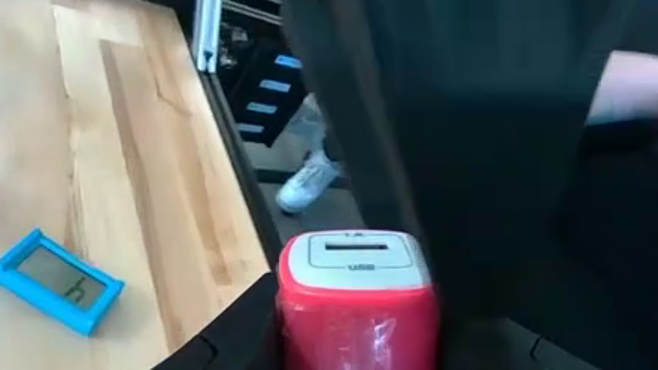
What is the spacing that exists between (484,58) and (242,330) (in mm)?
54

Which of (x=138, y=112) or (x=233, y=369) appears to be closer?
(x=233, y=369)

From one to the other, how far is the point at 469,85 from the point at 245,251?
32.7cm

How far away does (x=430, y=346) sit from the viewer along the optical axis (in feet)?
0.273

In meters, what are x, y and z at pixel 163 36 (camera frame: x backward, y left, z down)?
(-0.513, 0.175, -0.156)

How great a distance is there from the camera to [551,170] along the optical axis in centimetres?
7.1

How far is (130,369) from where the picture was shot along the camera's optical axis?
26.6cm

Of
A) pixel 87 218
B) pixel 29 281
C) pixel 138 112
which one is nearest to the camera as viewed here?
pixel 29 281

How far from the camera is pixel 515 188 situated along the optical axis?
7.2 cm

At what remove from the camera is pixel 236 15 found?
601mm

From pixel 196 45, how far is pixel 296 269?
47.6 centimetres

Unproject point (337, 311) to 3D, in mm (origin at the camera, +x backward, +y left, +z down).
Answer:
(-79, -1, 21)

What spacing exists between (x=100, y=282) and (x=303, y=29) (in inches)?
8.52

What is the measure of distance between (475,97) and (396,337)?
1.58 inches

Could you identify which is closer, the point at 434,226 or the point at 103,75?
the point at 434,226

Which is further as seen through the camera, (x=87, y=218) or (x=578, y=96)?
(x=87, y=218)

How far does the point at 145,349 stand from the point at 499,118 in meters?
0.272

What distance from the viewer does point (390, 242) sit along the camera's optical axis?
0.314 ft

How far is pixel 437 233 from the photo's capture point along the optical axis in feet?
0.245

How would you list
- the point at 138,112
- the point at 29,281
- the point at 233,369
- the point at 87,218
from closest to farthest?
the point at 233,369 → the point at 29,281 → the point at 87,218 → the point at 138,112

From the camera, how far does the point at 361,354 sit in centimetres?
7.9

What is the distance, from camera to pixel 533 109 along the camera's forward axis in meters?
0.067

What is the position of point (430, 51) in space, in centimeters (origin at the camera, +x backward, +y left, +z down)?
(-6.4, -1.3, -1.7)
